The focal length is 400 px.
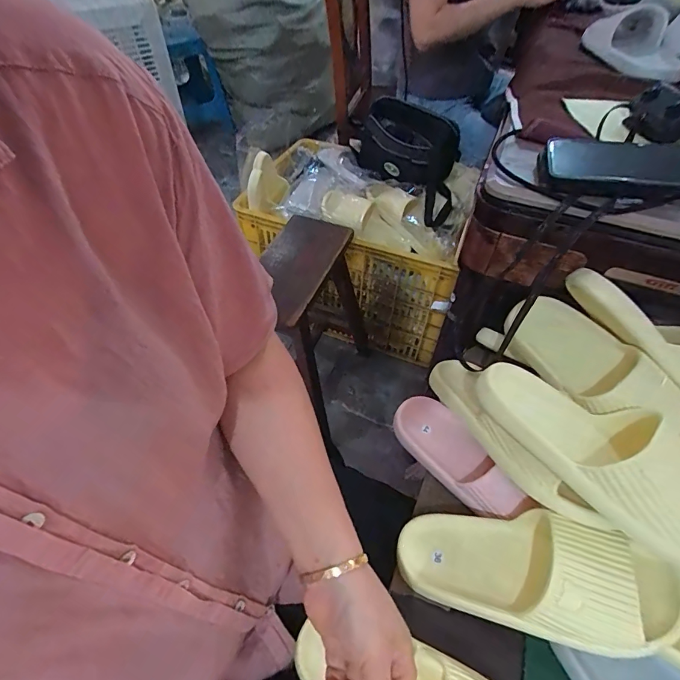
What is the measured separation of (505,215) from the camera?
1.518ft

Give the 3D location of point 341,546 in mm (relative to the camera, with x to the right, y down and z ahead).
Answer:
(1, 161, 314)

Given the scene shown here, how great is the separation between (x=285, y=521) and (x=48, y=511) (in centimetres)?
17.7

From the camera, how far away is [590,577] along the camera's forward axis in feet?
1.147

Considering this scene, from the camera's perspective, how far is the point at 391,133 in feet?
3.352

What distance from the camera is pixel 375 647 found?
29.5 centimetres

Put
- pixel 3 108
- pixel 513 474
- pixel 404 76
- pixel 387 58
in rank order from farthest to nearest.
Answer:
pixel 387 58, pixel 404 76, pixel 513 474, pixel 3 108

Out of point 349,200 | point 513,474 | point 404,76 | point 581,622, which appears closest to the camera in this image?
point 581,622

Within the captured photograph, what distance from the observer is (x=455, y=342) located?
2.139 feet

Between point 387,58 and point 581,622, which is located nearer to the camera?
point 581,622

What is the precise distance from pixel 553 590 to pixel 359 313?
3.047 feet

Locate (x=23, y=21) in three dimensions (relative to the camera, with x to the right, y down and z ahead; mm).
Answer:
(-137, -138, 175)

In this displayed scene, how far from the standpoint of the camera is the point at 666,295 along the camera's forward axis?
1.549 feet

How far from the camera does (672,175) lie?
41.1 centimetres

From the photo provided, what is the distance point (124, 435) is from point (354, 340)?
3.499 ft

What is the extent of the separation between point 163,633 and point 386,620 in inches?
6.56

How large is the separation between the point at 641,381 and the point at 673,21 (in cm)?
96.7

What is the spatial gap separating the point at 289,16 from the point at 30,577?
88.91 inches

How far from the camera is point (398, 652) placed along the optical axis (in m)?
0.305

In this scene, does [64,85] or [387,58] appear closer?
[64,85]

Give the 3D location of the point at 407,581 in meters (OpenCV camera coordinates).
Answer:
(0.070, 0.250, 0.418)

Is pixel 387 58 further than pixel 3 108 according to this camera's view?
Yes

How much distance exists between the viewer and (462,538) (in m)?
0.430
